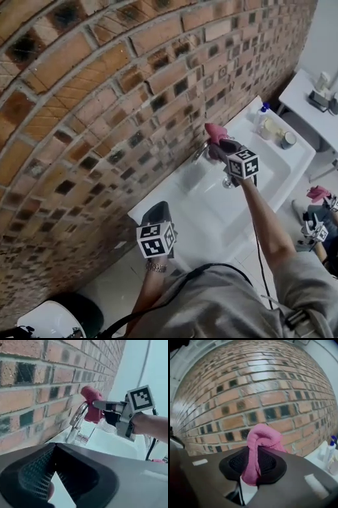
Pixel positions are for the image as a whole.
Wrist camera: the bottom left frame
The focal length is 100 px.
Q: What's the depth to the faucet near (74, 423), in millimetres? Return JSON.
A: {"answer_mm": 313}
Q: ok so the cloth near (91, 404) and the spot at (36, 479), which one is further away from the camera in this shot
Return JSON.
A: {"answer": "cloth near (91, 404)"}
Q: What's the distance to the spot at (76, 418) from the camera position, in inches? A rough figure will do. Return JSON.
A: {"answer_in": 12}
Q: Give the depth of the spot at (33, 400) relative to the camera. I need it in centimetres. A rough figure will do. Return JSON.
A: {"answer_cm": 21}
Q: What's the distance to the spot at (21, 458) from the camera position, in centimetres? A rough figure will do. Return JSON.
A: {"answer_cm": 7}
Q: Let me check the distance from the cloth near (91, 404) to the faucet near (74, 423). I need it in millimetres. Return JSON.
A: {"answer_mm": 95}
